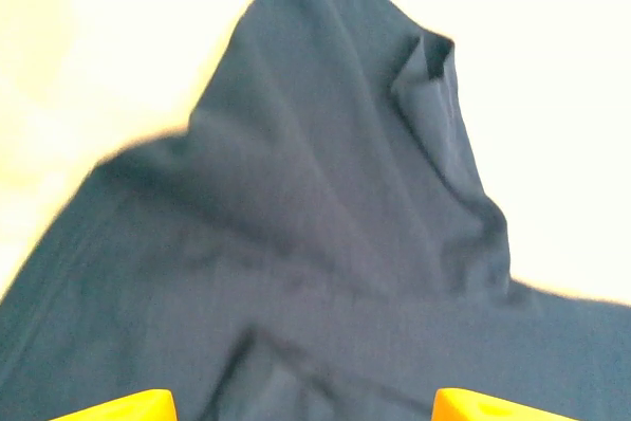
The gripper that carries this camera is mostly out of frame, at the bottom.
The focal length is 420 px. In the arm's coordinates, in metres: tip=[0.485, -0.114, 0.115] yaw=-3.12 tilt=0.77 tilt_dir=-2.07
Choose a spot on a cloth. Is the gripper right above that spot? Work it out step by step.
Cloth: pixel (291, 264)
Spot straight below the gripper: (210, 378)
Error right in the image ≈ 0.036 m
Error up in the image ≈ 0.050 m
Image right, in the arm's axes = (cos(yaw), sin(yaw)) = (cos(-3.12), sin(-3.12)) = (-1.000, -0.022)
Image up, in the arm's axes = (-sin(yaw), cos(yaw)) = (0.022, -1.000)
Move = error right × image right + error up × image up = 0.036 × (-1.000, -0.022) + 0.050 × (0.022, -1.000) = (-0.035, -0.051) m
New position = tip + move = (0.485, -0.114) + (-0.035, -0.051) = (0.450, -0.165) m
Distance to move = √((-0.035)² + (-0.051)²) = 0.062 m
Lined up (within 0.02 m)? 0.062 ≥ 0.02, so no
